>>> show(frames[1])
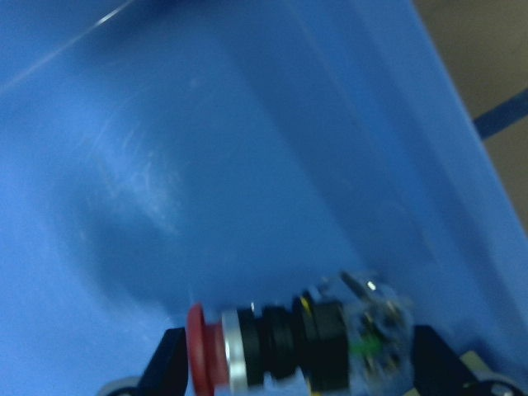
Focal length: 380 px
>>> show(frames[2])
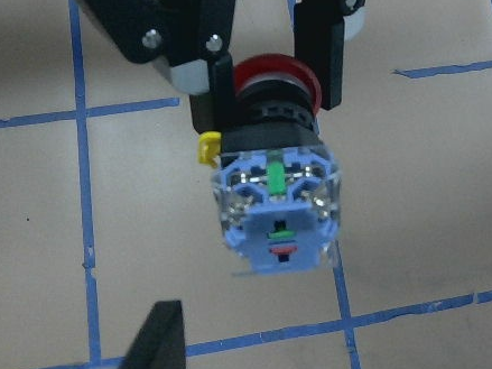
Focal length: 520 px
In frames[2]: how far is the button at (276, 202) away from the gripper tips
4.2 cm

